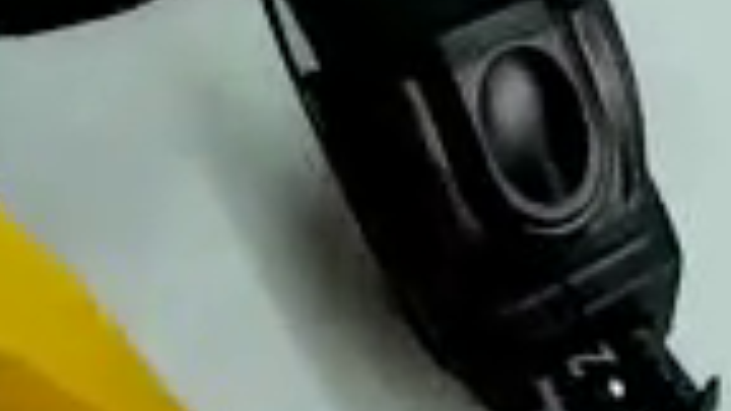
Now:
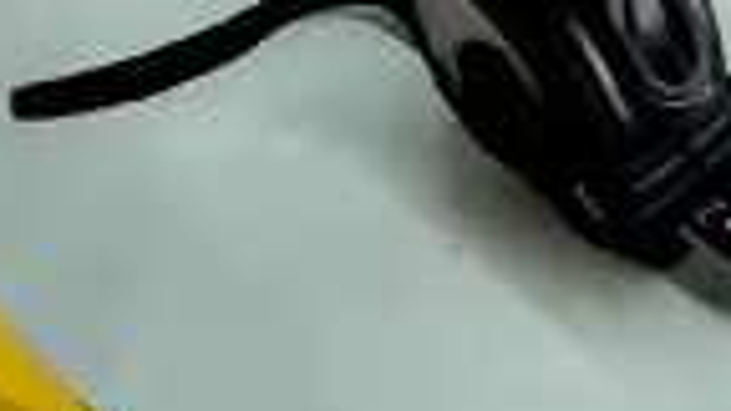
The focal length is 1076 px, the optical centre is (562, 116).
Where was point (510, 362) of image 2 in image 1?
out of view
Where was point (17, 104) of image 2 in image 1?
out of view
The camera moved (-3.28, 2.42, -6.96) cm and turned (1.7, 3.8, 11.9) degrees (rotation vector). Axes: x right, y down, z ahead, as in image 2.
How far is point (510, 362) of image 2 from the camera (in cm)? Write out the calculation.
Match in image 1: out of view, so can't triangulate
Depth by eye ~ 24.7 cm
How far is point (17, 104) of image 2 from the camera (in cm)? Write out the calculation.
Match in image 1: out of view, so can't triangulate
Depth by eye ~ 33.9 cm
